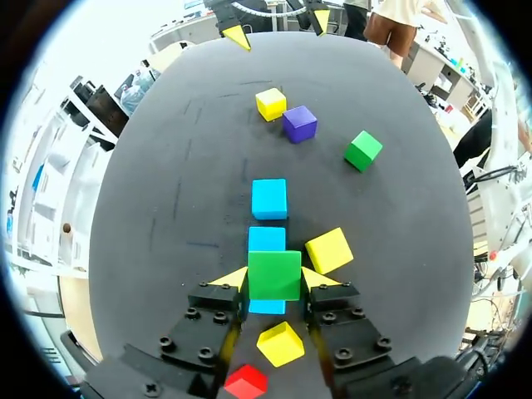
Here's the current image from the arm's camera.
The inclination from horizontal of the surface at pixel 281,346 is 1 degree.
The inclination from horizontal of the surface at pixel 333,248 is 2 degrees.
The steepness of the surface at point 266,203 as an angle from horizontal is 1 degree.
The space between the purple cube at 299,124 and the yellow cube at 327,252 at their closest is 11.0 cm.
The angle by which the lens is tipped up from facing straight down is 20 degrees.
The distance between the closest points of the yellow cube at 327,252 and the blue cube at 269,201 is 3.0 cm.
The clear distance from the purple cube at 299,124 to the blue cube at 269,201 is 6.2 cm.
